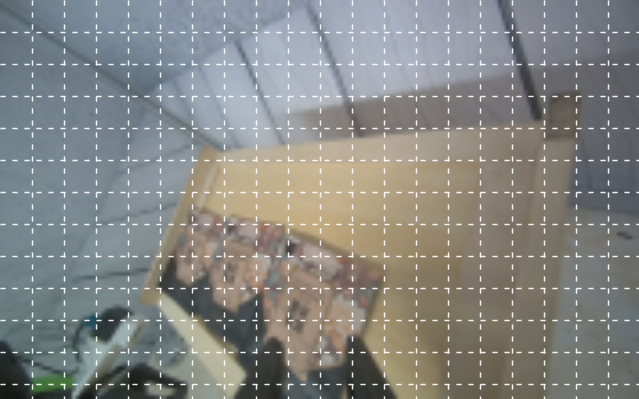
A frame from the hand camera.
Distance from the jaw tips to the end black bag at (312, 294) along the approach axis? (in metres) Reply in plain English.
That'd be 0.040 m.
